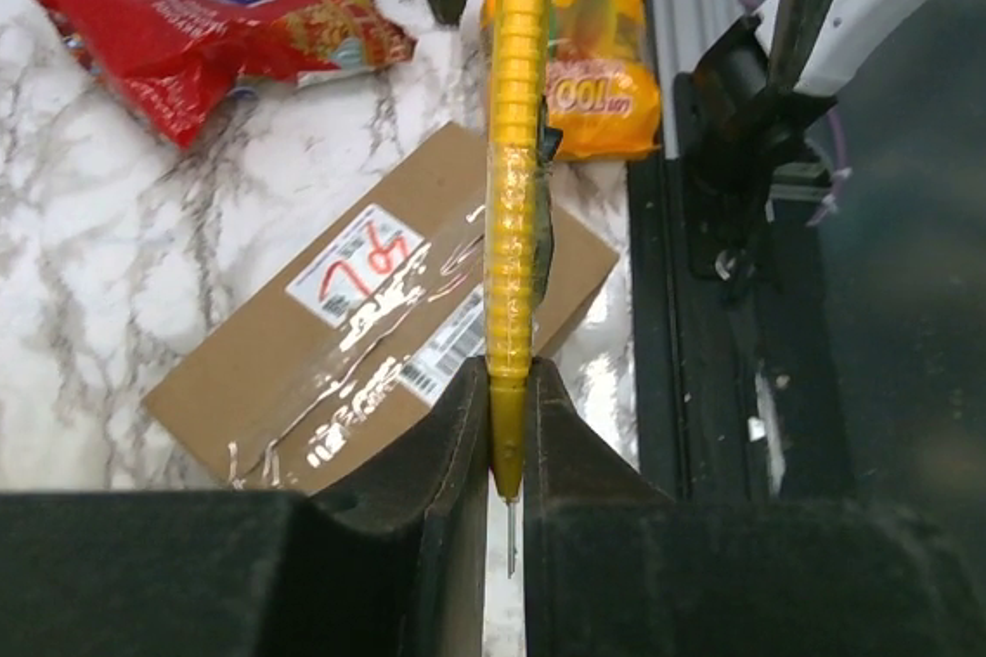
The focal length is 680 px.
how long is the thing, the white printed label near column 375, row 241
Answer: 8 cm
What's the depth to the white printed label near column 375, row 241?
Answer: 41 cm
Let me check the distance from the white printed label near column 375, row 241 to the red snack bag near column 186, row 11.
Answer: 24 cm
